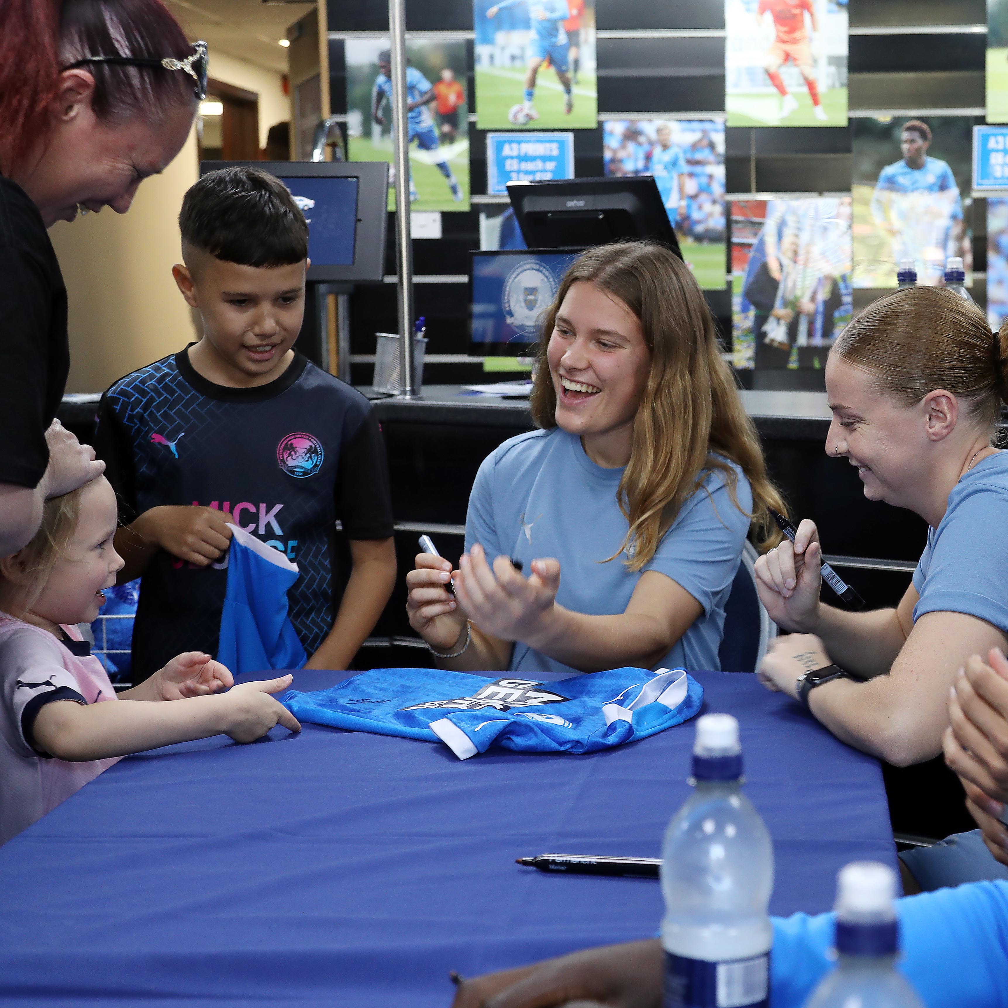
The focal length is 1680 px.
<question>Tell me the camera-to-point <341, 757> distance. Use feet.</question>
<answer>Estimated at 5.7 feet.</answer>
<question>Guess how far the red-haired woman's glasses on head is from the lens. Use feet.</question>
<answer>The red-haired woman's glasses on head sits about 5.5 feet away.</answer>
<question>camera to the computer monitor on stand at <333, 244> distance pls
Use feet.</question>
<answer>About 11.4 feet from the camera.</answer>
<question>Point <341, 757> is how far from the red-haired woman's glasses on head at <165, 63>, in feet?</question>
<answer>Best guess: 2.4 feet.</answer>
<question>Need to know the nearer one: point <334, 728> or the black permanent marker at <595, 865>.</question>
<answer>Should be the black permanent marker at <595, 865>.</answer>
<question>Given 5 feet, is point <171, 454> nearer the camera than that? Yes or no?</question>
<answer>no</answer>
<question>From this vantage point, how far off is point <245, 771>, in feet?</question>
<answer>Depth: 5.6 feet.</answer>
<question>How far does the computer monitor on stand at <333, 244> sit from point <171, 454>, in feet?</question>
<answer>Close to 3.8 feet.</answer>
